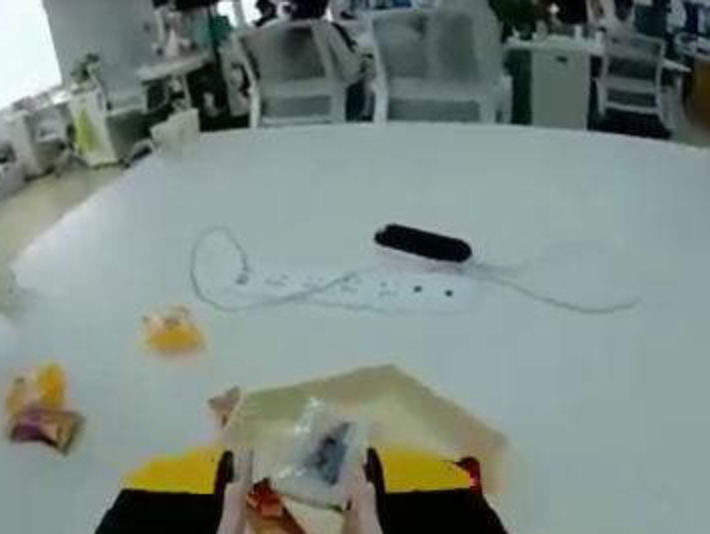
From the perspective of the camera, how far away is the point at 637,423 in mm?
275

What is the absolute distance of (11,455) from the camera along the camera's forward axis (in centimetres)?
27.3

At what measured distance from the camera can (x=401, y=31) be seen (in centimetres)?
139.5

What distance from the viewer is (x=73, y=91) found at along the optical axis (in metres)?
3.128

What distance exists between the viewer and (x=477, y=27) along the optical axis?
1.308 meters

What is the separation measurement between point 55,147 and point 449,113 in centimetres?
415.2

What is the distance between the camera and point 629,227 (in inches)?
19.82

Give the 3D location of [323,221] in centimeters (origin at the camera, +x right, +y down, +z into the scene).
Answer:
(-4.4, -6.4, 58.2)

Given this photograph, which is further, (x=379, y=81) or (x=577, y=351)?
(x=379, y=81)

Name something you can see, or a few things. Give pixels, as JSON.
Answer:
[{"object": "white table", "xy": [695, 359]}]

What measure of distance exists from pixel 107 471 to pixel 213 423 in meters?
0.104

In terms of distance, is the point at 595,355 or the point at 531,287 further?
the point at 531,287

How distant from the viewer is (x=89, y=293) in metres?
0.486

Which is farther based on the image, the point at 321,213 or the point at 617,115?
the point at 617,115

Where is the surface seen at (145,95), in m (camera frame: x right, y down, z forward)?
(-1.749, -1.467, 3.049)

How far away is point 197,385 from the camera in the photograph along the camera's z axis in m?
0.357

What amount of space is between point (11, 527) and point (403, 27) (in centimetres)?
167.9

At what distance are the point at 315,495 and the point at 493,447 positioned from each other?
12.5 cm
